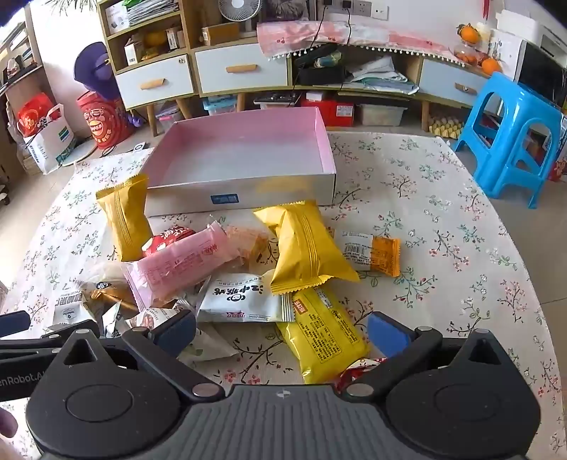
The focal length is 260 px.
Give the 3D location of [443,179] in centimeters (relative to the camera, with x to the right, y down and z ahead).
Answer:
(24.2, -10.9, 34.1)

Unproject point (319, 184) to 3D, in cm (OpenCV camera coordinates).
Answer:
(3.8, -7.1, 28.0)

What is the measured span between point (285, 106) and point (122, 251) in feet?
3.238

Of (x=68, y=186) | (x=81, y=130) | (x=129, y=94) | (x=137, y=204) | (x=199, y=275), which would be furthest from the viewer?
(x=81, y=130)

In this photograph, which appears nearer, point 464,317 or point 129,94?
point 464,317

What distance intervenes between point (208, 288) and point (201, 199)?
123 millimetres

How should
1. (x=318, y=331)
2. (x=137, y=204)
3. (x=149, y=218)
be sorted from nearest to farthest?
(x=318, y=331)
(x=137, y=204)
(x=149, y=218)

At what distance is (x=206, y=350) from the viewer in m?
0.187

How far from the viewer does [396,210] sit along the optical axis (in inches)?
11.87

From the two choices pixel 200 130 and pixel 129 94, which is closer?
pixel 200 130

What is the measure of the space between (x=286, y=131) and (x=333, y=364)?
0.373 m

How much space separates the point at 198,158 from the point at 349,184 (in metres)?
0.235

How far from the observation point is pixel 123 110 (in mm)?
1064

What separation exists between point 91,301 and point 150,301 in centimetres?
8.8

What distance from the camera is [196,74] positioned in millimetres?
856

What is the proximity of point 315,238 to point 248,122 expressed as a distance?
0.290 metres

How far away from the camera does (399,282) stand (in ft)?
0.789

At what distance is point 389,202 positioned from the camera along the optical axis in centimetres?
31.0

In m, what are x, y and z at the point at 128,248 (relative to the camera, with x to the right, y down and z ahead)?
(-0.162, -0.002, 0.240)

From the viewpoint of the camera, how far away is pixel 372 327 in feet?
0.376

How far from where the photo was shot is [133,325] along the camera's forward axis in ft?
0.585

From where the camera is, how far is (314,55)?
31.16 inches

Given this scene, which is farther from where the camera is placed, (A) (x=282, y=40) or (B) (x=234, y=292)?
(A) (x=282, y=40)
